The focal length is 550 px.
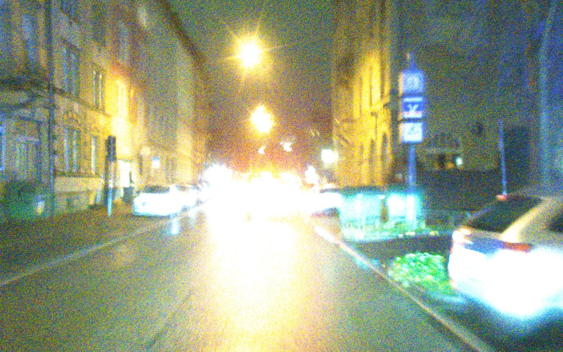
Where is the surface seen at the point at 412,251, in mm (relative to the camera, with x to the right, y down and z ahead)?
(2148, 1181, 8961)

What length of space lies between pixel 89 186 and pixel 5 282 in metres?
19.7

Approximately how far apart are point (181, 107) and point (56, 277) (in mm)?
51037

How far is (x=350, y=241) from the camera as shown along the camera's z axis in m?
15.7

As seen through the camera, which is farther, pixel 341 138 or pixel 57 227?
pixel 341 138

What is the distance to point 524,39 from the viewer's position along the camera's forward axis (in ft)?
26.2

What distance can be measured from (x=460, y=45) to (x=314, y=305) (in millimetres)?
3624

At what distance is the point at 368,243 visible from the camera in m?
15.3

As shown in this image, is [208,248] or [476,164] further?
[476,164]

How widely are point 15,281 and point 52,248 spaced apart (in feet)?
13.2

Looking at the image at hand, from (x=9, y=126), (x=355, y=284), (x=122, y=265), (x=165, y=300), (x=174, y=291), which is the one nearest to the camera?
(x=165, y=300)

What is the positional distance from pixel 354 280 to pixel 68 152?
19.7 metres

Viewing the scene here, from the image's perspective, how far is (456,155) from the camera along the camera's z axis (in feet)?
87.0

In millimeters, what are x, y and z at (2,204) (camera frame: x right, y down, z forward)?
(-9367, 924, 18436)

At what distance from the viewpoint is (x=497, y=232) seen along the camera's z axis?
552 cm

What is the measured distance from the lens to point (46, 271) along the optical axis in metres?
9.84

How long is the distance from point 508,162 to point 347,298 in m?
20.8

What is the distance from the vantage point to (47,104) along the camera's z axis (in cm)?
2238

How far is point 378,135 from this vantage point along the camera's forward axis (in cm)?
2899

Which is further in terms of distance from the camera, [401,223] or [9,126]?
[9,126]

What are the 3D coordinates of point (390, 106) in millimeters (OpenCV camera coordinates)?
(5162, -3139, 25978)

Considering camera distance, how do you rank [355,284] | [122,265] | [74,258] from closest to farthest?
[355,284], [122,265], [74,258]

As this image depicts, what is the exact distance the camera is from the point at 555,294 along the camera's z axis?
510cm
